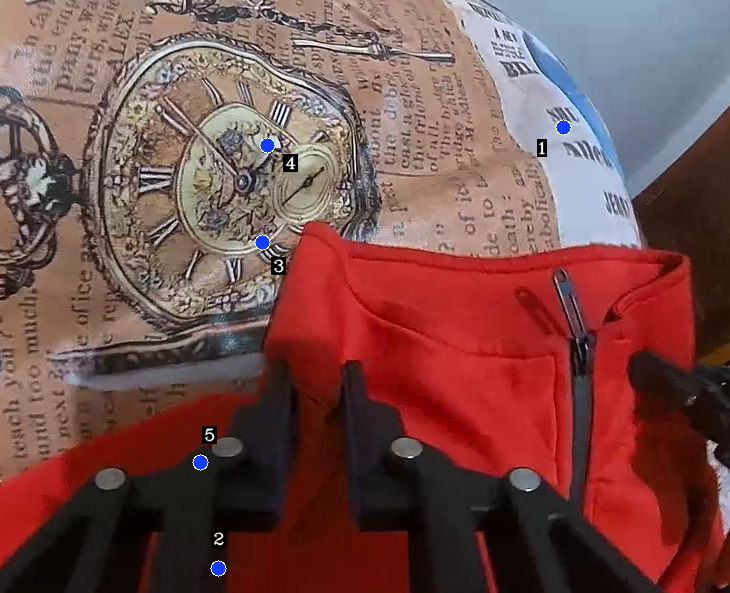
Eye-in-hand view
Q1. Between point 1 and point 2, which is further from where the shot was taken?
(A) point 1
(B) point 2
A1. A

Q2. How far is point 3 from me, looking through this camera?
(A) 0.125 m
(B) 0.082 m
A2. A

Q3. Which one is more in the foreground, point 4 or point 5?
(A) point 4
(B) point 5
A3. B

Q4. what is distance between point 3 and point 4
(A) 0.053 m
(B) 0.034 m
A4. B

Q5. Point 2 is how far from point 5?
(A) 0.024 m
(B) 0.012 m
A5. A

